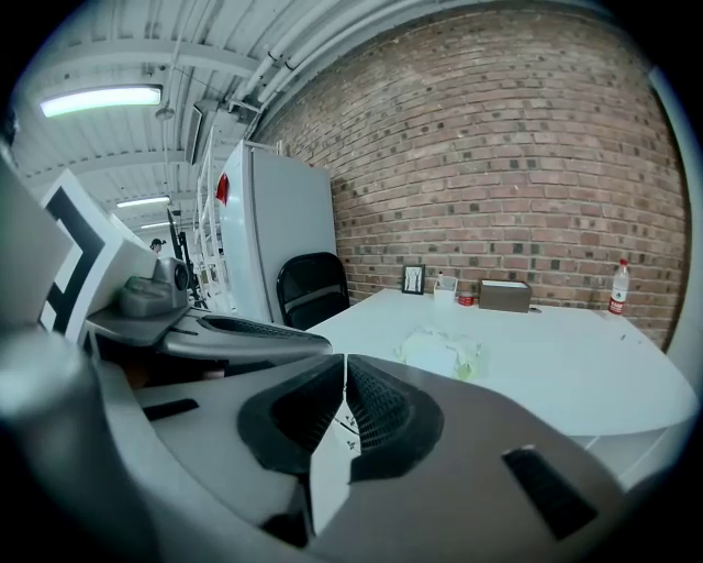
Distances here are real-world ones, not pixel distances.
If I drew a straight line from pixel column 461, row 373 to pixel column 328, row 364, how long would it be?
32 centimeters
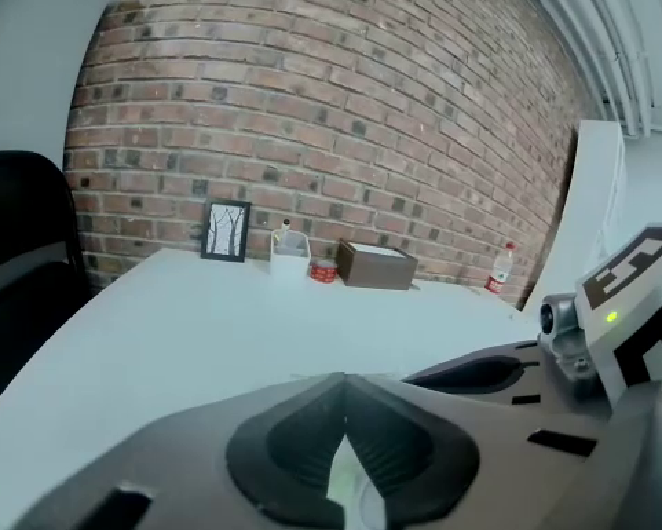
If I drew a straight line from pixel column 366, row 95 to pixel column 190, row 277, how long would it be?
62 centimeters
